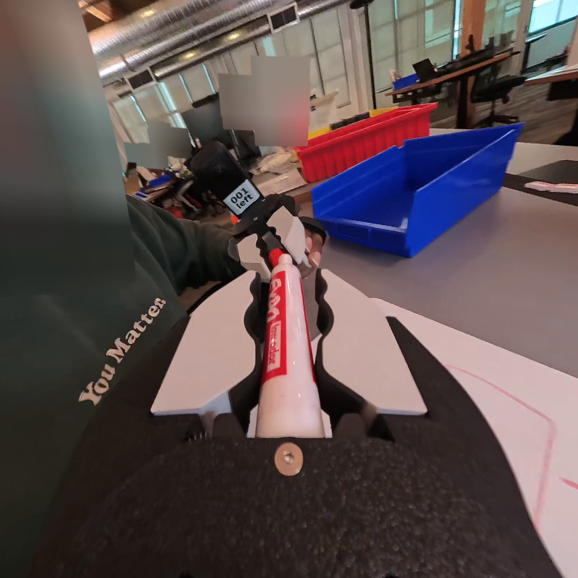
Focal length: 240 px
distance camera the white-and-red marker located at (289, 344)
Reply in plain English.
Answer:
I'd say 3.2 inches.
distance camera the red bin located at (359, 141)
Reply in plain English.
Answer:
I'd say 28.9 inches.
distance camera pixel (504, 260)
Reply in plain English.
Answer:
I'd say 12.0 inches.
